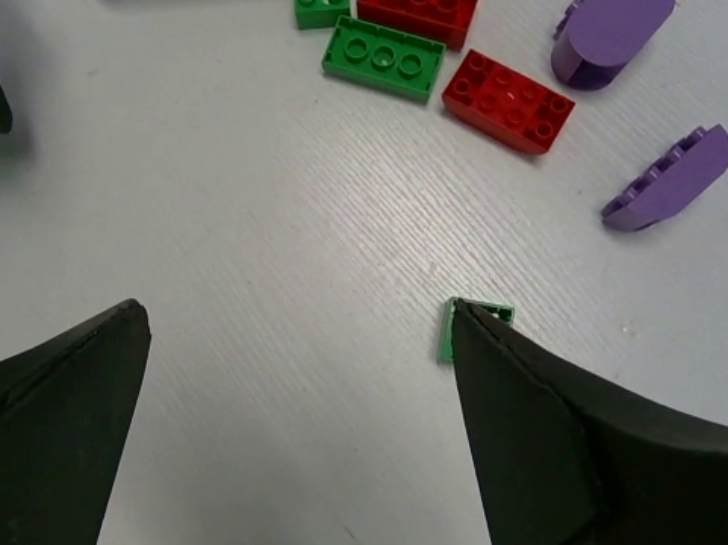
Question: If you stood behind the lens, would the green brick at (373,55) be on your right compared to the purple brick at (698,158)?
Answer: no

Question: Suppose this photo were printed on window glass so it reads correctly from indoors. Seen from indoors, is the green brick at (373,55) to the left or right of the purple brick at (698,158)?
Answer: left

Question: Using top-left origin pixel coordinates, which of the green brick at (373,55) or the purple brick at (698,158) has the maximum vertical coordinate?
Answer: the purple brick

